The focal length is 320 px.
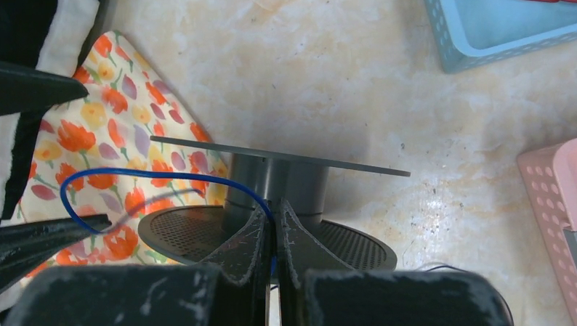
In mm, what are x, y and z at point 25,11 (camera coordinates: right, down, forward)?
(-272, -156, 317)

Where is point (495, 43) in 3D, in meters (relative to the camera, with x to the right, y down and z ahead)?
(0.208, -0.120, 0.315)

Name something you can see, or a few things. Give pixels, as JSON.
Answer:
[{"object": "cable", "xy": [142, 174]}]

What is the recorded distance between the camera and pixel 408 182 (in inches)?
13.11

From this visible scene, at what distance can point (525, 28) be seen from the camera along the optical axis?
0.310 metres

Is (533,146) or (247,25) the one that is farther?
(247,25)

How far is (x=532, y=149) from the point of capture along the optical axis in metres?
0.311

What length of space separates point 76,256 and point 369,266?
30.5 cm

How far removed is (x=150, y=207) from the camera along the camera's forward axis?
14.84 inches

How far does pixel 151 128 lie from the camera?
0.387m

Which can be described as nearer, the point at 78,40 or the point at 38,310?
the point at 38,310

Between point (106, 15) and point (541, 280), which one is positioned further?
point (106, 15)

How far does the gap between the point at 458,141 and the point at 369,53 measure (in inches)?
5.18

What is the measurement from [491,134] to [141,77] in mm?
394

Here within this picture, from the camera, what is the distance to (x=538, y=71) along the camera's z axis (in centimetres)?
31.0

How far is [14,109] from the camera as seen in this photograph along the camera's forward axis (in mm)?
167

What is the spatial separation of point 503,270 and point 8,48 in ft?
1.812

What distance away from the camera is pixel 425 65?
33.1 centimetres
